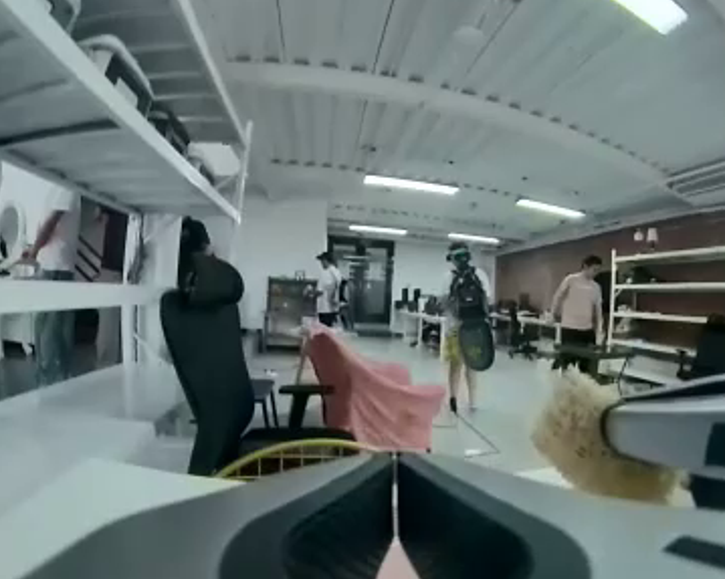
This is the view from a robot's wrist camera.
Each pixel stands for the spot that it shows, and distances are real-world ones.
est. distance the spot at pixel (518, 75) to the spot at pixel (309, 269) = 4.1 m
est. distance the spot at pixel (602, 97) to the spot at pixel (606, 239) = 3.4 m
est. distance the spot at pixel (542, 69) to the spot at pixel (536, 132) = 0.7 m
the spot at pixel (602, 97) z distance from camera = 2.0 m
the spot at pixel (536, 132) depth (from camera) = 2.6 m
the spot at pixel (518, 75) distance from lens = 2.1 m
viewer distance to the spot at pixel (132, 190) = 1.2 m
